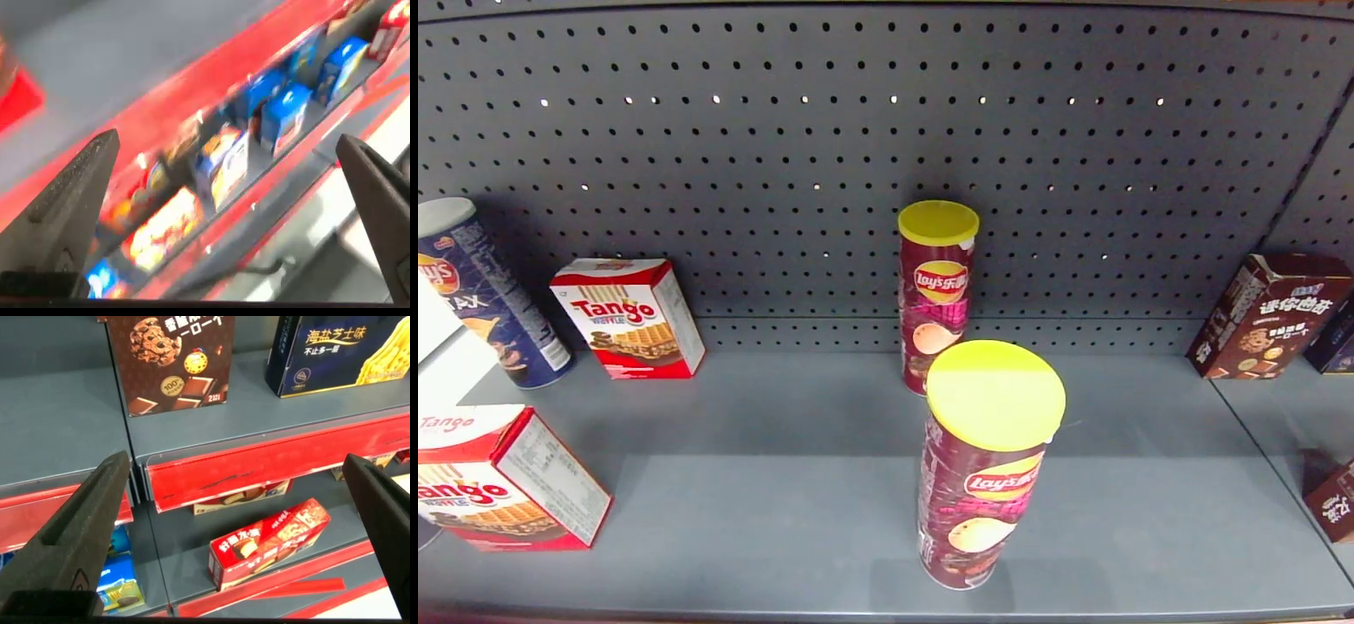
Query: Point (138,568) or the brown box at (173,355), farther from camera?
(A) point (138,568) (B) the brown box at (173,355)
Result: A
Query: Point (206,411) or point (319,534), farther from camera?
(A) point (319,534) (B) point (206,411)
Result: A
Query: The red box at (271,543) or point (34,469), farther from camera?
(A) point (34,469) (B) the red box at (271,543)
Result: B
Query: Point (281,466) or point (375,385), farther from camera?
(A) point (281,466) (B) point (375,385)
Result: B
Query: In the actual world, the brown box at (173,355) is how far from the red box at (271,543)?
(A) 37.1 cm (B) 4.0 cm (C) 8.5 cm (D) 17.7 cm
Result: A
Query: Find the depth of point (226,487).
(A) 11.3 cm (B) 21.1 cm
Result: B
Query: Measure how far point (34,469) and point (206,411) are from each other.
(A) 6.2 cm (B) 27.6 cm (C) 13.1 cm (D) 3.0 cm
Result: C
